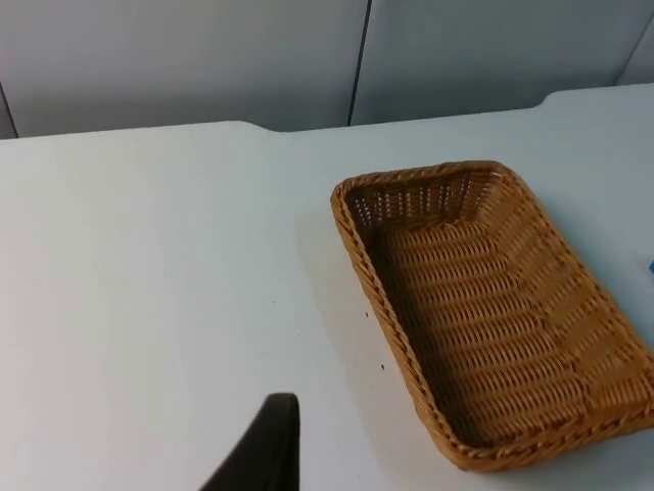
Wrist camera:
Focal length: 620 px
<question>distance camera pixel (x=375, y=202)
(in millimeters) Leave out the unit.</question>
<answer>606</answer>
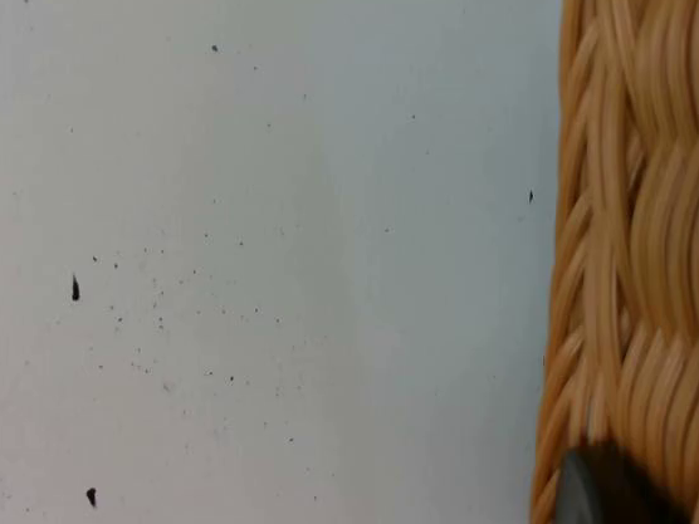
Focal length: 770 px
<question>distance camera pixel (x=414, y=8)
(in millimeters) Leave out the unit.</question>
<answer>253</answer>
